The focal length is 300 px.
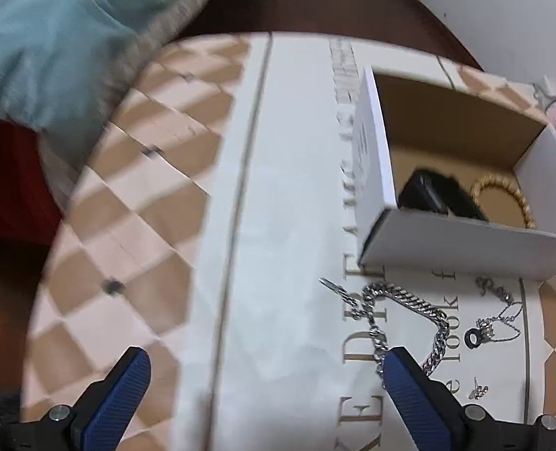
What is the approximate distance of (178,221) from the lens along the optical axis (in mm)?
207

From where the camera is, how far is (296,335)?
0.168 meters

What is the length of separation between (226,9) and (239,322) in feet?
6.070

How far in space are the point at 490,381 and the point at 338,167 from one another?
0.193 meters

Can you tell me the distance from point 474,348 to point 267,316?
0.467ft

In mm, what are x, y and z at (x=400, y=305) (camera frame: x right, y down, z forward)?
(78, 49, 175)

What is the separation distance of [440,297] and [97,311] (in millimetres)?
234

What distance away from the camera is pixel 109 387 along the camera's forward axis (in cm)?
7.2

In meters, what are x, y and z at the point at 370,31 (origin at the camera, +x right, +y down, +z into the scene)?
(0.465, -0.989, 1.239)

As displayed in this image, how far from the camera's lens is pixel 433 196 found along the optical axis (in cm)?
17.4

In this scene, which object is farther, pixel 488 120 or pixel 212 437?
pixel 488 120

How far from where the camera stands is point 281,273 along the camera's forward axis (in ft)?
0.614

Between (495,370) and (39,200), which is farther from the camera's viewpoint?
(39,200)

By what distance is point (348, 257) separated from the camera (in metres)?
0.191

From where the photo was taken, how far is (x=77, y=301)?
0.586 feet

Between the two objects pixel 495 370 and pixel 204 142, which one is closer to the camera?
pixel 495 370

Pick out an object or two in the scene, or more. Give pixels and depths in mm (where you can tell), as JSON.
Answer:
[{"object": "blue blanket", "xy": [17, 57]}, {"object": "black band", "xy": [440, 195]}, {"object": "gold bead bracelet", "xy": [509, 197]}, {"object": "small earring", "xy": [478, 390], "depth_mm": 144}, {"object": "thick silver chain", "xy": [408, 298]}, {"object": "white lettered band", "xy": [287, 274]}]

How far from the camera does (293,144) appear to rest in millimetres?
240
